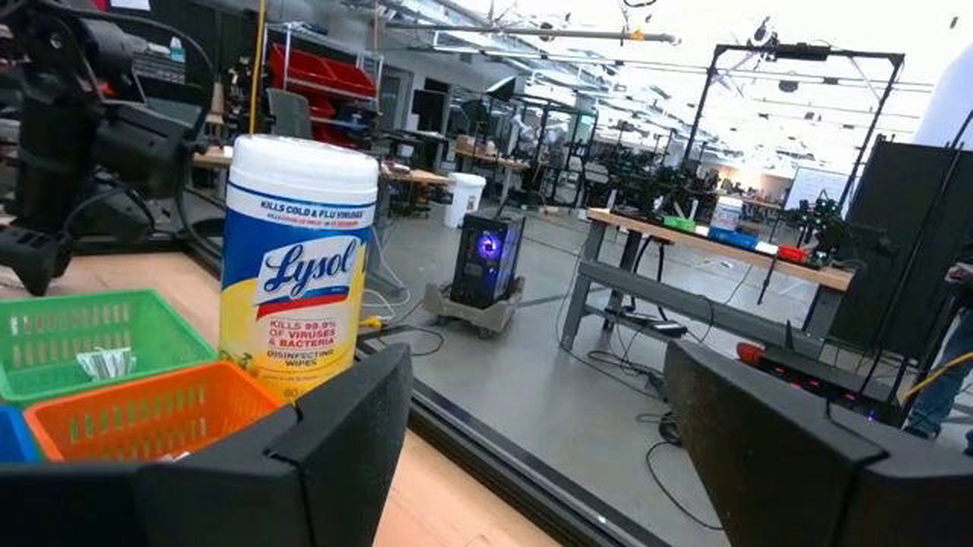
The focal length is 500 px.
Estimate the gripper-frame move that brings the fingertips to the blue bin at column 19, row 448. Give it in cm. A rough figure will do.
26 to the left / 12 down / 11 forward
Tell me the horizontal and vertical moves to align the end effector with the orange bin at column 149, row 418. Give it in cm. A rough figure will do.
23 to the left / 14 down
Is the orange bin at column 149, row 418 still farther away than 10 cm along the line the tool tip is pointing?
yes
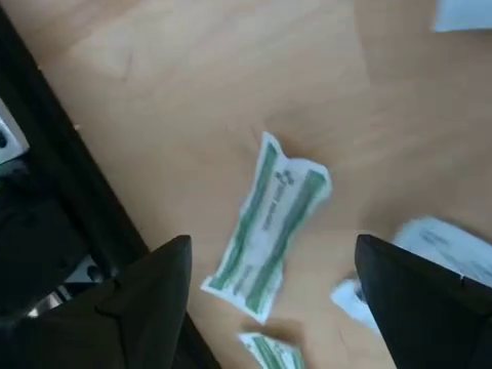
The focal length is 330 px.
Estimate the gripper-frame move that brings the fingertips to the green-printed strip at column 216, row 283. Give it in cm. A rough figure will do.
2 to the left / 4 down / 4 forward
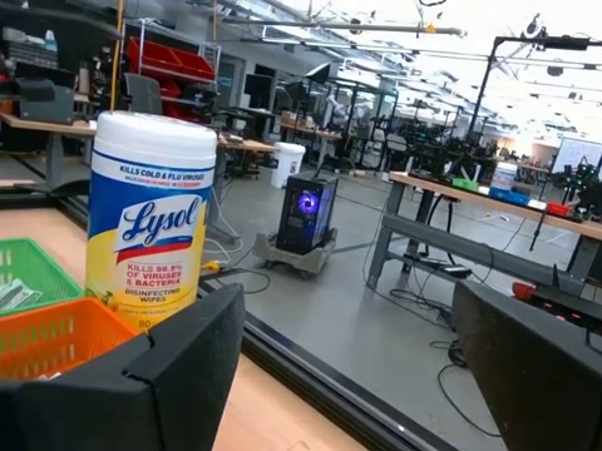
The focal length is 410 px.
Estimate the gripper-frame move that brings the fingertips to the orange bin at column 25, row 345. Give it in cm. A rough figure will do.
23 to the left / 14 down / 16 forward
